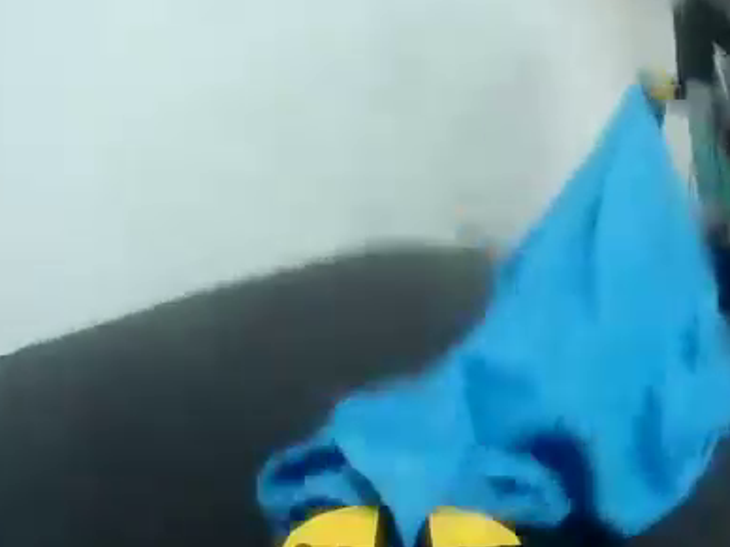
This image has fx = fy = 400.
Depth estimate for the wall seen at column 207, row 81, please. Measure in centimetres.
52.4 centimetres.
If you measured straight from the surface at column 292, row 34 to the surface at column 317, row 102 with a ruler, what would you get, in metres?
0.134 metres.
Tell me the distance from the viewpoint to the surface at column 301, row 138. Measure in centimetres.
64.4 centimetres.
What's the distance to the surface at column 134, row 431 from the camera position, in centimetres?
23.5 centimetres.
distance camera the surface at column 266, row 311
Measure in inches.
18.5 inches.
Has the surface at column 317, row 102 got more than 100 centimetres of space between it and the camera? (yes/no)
No.
